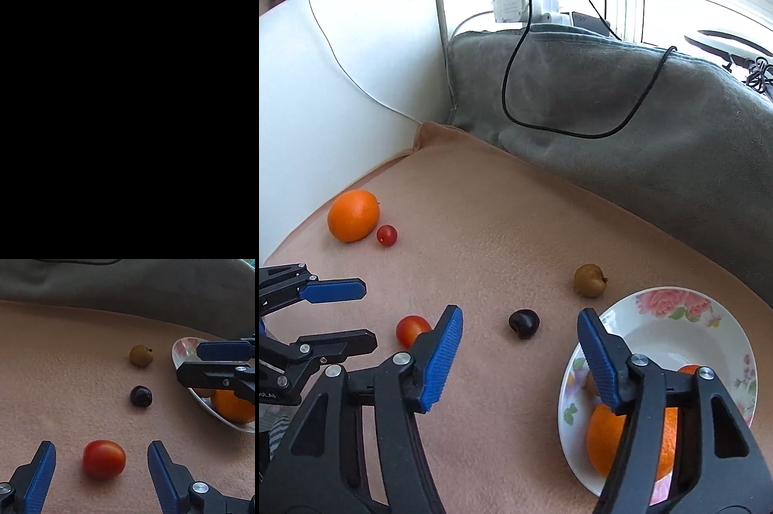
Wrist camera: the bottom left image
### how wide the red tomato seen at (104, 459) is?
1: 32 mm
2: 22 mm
1

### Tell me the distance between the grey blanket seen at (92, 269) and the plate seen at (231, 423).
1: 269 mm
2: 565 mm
1

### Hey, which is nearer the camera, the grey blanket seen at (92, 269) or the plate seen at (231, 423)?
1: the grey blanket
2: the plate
2

